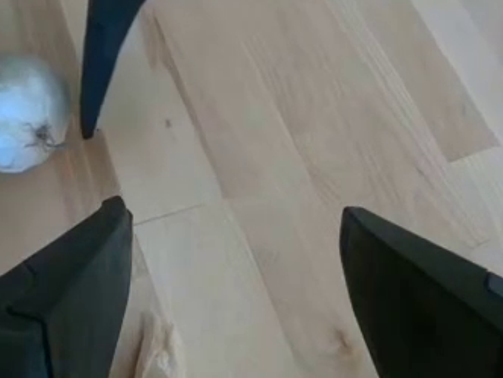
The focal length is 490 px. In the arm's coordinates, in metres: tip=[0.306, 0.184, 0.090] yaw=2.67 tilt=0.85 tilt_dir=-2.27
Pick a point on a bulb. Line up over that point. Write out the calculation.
Bulb: pixel (6, 114)
Where the gripper would land: (160, 292)
Offset right in the picture ≈ -0.063 m
Offset up in the picture ≈ 0.052 m
Picture right, in the arm's axes = (cos(yaw), sin(yaw)) = (cos(2.67), sin(2.67)) = (-0.891, 0.454)
Picture up, in the arm's axes = (-sin(yaw), cos(yaw)) = (-0.454, -0.891)
Move = offset right × picture right + offset up × picture up = -0.063 × (-0.891, 0.454) + 0.052 × (-0.454, -0.891) = (0.033, -0.075) m
New position = tip + move = (0.306, 0.184) + (0.033, -0.075) = (0.339, 0.109) m
Length of the move = √(0.033² + (-0.075)²) = 0.082 m
Already lined up (within 0.02 m)? 0.082 ≥ 0.02, so no
